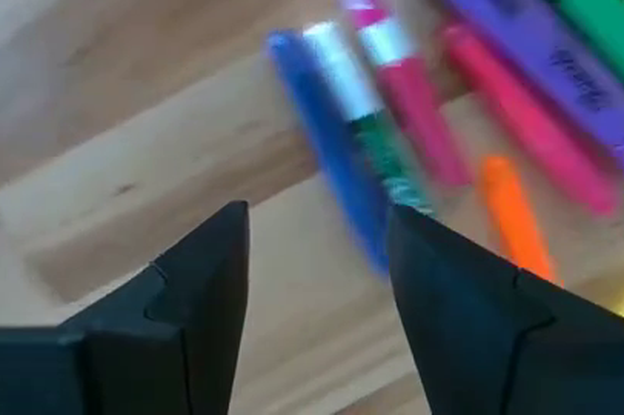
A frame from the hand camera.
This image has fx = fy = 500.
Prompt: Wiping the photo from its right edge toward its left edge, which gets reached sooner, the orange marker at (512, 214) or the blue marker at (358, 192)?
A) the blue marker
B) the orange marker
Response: B

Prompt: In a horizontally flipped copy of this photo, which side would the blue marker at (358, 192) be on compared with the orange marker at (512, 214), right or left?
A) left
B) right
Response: B

